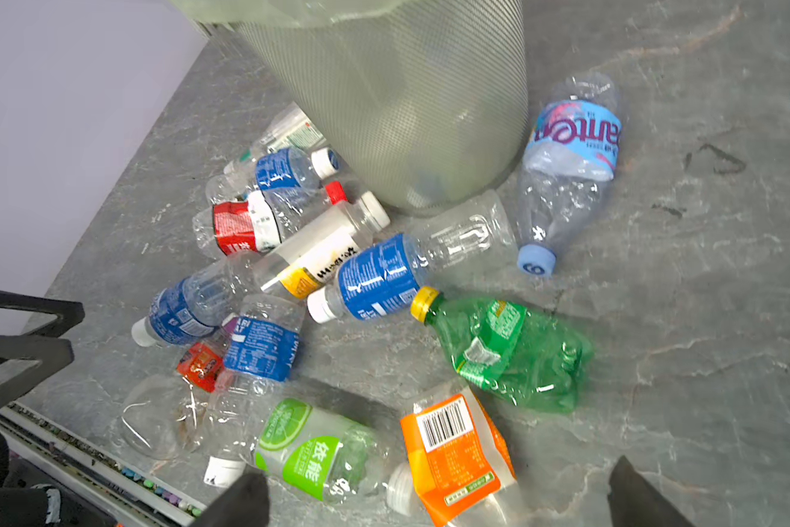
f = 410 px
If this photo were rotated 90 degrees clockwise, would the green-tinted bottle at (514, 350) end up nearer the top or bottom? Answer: bottom
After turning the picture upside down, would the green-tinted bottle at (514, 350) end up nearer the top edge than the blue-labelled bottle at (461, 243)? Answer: yes
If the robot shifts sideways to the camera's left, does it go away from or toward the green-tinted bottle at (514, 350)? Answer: away from
